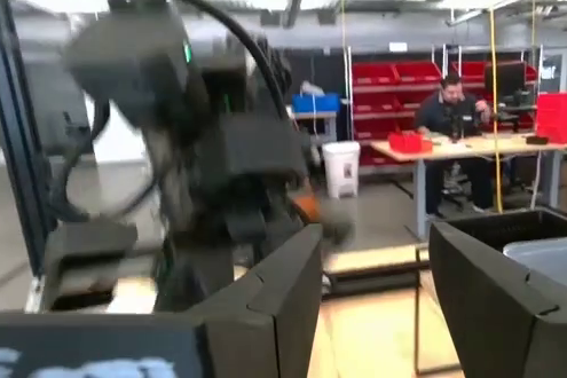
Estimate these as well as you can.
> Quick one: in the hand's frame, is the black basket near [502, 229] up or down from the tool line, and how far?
Down: 170 mm
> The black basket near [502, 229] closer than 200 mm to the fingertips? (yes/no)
No
